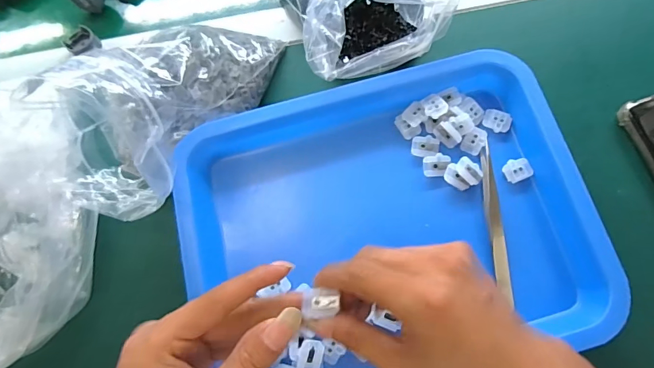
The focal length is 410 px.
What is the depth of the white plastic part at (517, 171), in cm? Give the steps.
Opposite edges: (503, 176), (530, 163)
True size across the view ≈ 2.3 cm
Apparent size = √((530 - 503)² + (176 - 163)²) = 30 px
Depth = focal length · true size / apparent size = 410 · 2.3 / 30 = 31.4 cm
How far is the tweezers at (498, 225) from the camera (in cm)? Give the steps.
Opposite edges: (485, 143), (510, 304)
True size across the view ≈ 12.0 cm
Apparent size = √((510 - 485)² + (304 - 143)²) = 163 px
Depth = focal length · true size / apparent size = 410 · 12.0 / 163 = 30.2 cm
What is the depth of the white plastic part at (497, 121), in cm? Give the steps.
Opposite edges: (482, 121), (512, 121)
True size across the view ≈ 2.5 cm
Apparent size = 512 - 482 = 30 px
Depth = focal length · true size / apparent size = 410 · 2.5 / 30 = 34.2 cm
